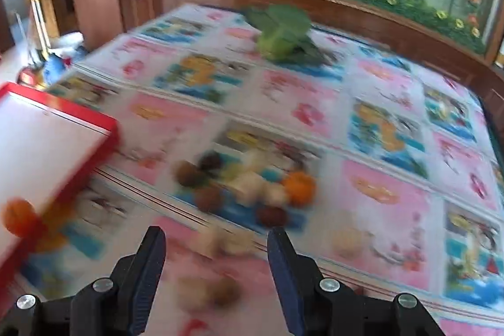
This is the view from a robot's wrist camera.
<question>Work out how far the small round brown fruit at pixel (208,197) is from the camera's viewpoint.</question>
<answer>approx. 8.9 in</answer>
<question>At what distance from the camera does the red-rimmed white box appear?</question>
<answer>approx. 11.1 in</answer>
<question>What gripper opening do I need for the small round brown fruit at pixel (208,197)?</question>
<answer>approx. 1.0 in</answer>
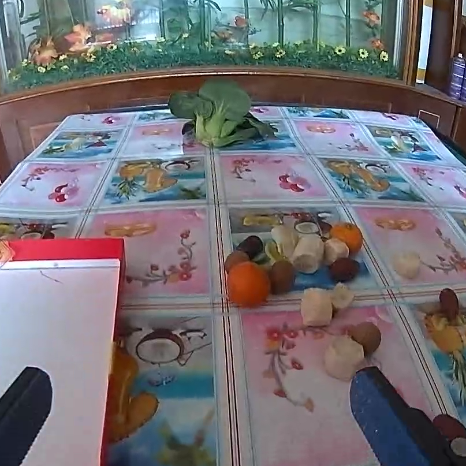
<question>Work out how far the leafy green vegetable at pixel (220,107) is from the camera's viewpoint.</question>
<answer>approx. 18.6 in</answer>
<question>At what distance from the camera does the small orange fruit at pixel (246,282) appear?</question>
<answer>approx. 9.9 in</answer>
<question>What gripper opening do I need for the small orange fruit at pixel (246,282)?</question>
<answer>approx. 1.2 in</answer>
